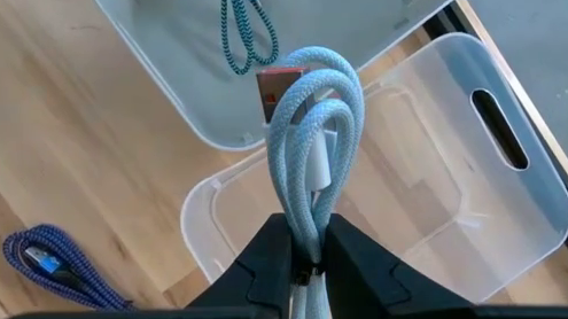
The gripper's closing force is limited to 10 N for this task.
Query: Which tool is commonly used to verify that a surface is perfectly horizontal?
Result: A spirit level
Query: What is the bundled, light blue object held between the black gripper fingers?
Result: It is a looped cable.
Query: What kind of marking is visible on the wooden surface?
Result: The surface has a wood grain pattern.
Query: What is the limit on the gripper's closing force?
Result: 10 N
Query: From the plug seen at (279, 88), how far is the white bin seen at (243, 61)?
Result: 7.5in
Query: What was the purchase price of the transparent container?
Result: The photo cannot show that.
